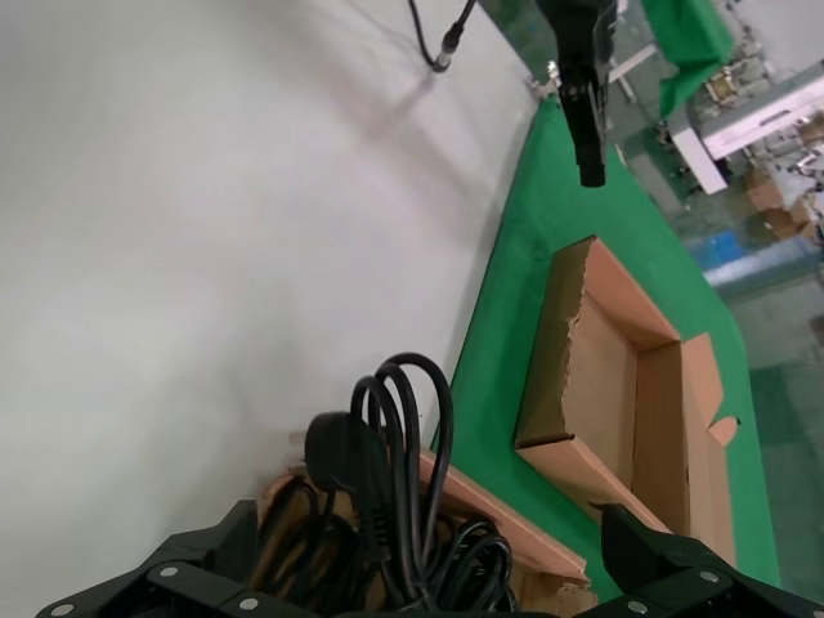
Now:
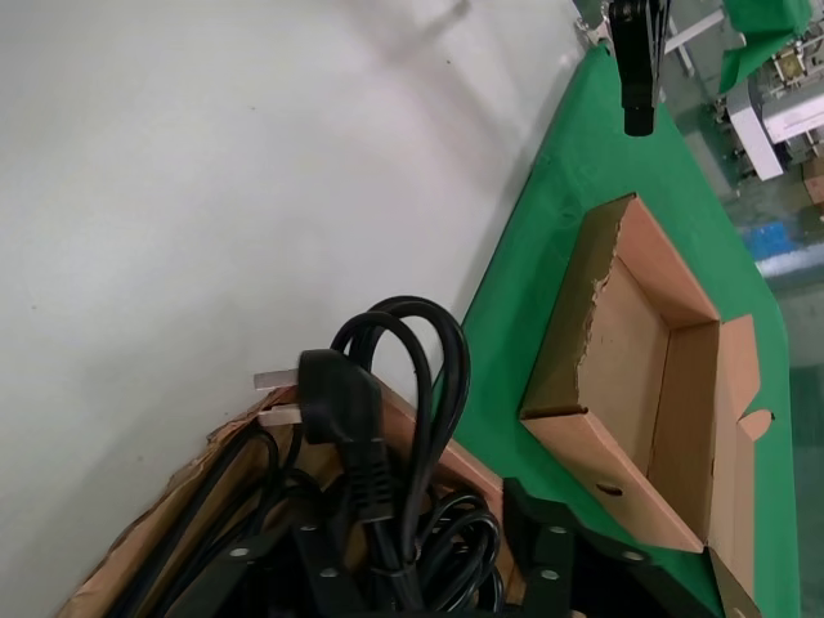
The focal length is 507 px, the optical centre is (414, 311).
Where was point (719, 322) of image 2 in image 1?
[680, 342]
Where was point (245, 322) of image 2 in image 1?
[275, 388]
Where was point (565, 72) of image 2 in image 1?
[522, 127]
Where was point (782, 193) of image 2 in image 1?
[728, 204]
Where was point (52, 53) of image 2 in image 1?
[100, 174]
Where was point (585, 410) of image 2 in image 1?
[571, 436]
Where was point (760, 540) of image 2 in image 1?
[738, 538]
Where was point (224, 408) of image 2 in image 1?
[266, 466]
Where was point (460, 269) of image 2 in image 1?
[449, 319]
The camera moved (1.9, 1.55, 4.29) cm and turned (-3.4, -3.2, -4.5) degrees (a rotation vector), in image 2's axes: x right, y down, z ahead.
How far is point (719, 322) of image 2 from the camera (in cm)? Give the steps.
Match in image 1: (680, 342)
Lens distortion: small
Corrected for the turn = (680, 342) rotated by (3.4, 3.2, 4.5) degrees = (714, 335)
Shift in y = 335 − 322 = 13 px
Pixels from centre = 335 − 311 = 24 px
Depth = (focal length × move down − pixels from centre × move ahead) / shift = (507 × 1.55 − 24 × 4.29) / 13 = (785.85 − 102.96) / 13 = 682.89 / 13 = 52.5 cm
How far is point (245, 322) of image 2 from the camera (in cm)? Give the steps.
Match in image 1: (275, 388)
Lens distortion: small
Corrected for the turn = (275, 388) rotated by (3.4, 3.2, 4.5) degrees = (301, 347)
Shift in x = 301 − 245 = 56 px
Pixels from centre = 301 − 414 = -113 px
Depth = (focal length × move right − pixels from centre × move ahead) / shift = (507 × 1.9 − (-113) × 4.29) / 56 = (963.3 − (-484.77)) / 56 = 1448.07 / 56 = 25.9 cm
